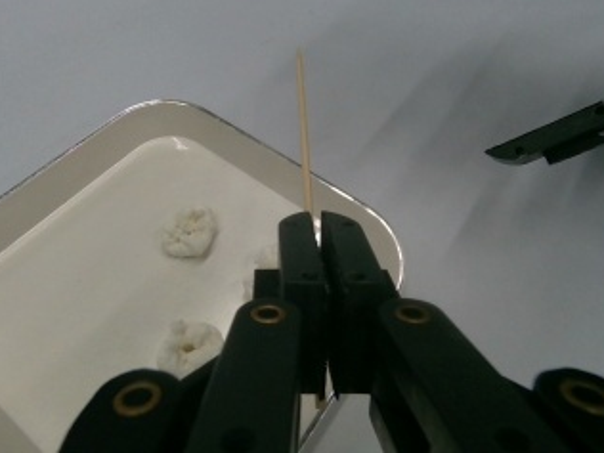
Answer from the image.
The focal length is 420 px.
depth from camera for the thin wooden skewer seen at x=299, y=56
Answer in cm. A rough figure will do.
25 cm
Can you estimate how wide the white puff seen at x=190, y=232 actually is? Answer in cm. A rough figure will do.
2 cm
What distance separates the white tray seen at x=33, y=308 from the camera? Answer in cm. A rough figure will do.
16 cm
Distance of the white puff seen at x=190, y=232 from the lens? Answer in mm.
177 mm
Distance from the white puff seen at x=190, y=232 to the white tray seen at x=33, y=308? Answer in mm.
68 mm
